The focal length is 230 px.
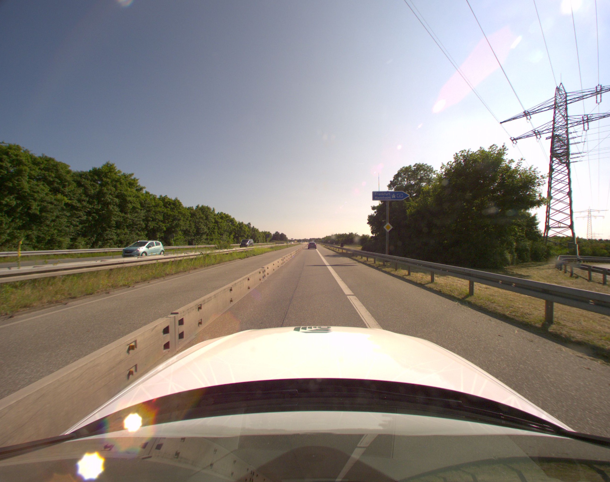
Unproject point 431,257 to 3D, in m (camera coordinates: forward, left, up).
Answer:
(22.52, -12.06, -1.75)

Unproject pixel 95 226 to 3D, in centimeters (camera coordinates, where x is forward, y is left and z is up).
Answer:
(2595, 2429, 143)

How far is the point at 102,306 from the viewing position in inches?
231

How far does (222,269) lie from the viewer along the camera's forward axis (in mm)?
13422

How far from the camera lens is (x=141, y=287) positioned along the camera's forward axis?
824 cm

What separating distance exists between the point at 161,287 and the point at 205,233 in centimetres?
4606

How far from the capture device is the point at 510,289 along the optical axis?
4912 mm

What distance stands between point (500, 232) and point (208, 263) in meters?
24.6

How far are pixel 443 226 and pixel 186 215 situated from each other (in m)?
41.6

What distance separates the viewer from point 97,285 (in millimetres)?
7252

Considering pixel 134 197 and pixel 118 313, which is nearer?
pixel 118 313

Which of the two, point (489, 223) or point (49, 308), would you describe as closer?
point (49, 308)

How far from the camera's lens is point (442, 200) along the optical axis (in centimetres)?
2041

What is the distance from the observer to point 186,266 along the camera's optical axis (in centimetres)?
1275

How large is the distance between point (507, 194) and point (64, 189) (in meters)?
43.7

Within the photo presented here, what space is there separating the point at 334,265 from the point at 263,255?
572 inches

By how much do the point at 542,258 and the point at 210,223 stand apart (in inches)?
2400

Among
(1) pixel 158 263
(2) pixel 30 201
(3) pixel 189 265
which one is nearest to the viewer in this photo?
(1) pixel 158 263

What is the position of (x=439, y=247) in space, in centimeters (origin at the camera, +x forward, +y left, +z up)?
(2120, -1211, -72)

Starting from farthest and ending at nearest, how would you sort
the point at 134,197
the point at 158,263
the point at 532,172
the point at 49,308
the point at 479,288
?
the point at 134,197
the point at 532,172
the point at 158,263
the point at 479,288
the point at 49,308

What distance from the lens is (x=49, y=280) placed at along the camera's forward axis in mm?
6728

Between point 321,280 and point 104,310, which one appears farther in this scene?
point 321,280

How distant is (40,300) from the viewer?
5.56 metres
